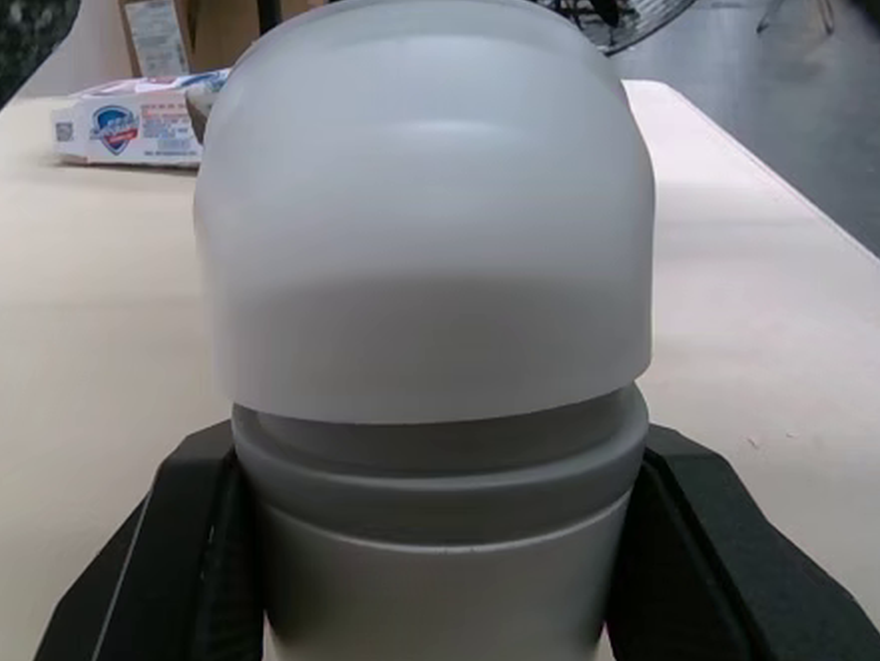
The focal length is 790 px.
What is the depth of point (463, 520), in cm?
6.6
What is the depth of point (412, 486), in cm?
6.6
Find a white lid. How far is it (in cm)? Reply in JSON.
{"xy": [424, 190], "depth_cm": 6.2}
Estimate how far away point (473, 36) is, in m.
0.068
